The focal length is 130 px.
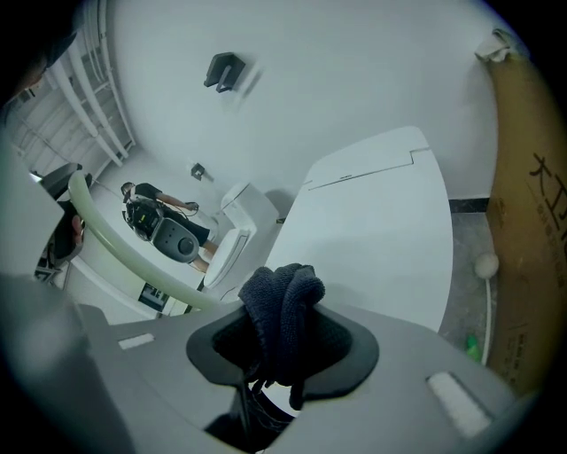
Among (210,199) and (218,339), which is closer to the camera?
(218,339)

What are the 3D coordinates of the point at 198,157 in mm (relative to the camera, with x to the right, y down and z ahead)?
(-847, -728, 1088)

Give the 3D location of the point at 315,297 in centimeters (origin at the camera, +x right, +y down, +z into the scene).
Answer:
(2.3, 4.7, 8.8)

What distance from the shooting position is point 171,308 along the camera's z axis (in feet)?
6.025

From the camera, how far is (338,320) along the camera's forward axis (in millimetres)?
64

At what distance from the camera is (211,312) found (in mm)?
70

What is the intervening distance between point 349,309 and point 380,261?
0.433ft

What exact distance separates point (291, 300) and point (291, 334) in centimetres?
2.2

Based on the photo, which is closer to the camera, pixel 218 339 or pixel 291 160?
pixel 218 339

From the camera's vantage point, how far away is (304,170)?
29.12 inches

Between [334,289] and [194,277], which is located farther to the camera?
[194,277]

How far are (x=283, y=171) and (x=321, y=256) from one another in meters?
0.723

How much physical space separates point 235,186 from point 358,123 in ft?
2.594

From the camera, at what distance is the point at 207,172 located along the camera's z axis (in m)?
1.265

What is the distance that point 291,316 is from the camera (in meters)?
0.076

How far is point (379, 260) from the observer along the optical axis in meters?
0.167

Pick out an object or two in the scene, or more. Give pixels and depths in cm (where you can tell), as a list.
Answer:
- handle (125, 244)
- cloth (281, 301): 8.2 cm

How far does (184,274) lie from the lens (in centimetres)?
200.8
